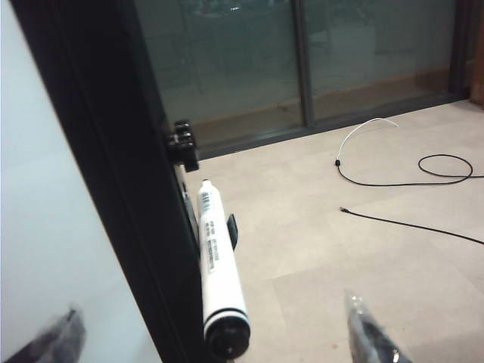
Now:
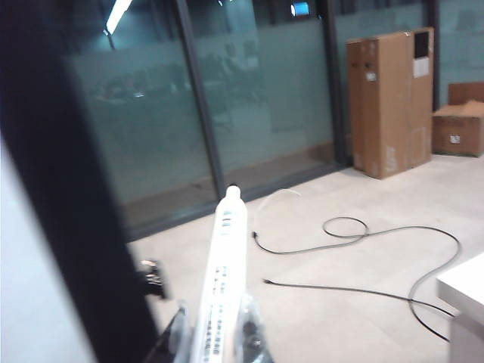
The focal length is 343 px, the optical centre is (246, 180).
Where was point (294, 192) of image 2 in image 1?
[391, 122]
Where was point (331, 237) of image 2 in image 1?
[426, 174]
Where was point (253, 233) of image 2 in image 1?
[337, 161]
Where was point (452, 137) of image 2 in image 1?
out of view
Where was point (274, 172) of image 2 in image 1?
[370, 99]
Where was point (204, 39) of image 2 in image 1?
out of view
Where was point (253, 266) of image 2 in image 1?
[332, 194]
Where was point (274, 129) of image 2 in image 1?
[377, 48]
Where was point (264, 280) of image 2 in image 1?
[339, 208]
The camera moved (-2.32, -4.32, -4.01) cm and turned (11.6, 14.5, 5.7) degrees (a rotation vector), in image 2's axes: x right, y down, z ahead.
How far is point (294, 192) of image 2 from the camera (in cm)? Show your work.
Match in image 1: (391, 122)
Lens distortion: small
Without the rotation = (391, 122) rotated by (-11.6, -14.5, -5.7) degrees = (293, 185)
Shift in y = 185 − 192 = -7 px, too small to triangulate
Depth ≈ 263.0 cm
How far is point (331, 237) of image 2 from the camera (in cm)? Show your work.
Match in image 1: (426, 174)
Lens distortion: small
Without the rotation = (426, 174) rotated by (-11.6, -14.5, -5.7) degrees = (330, 229)
Shift in y = 229 − 237 = -8 px, too small to triangulate
Depth ≈ 192.5 cm
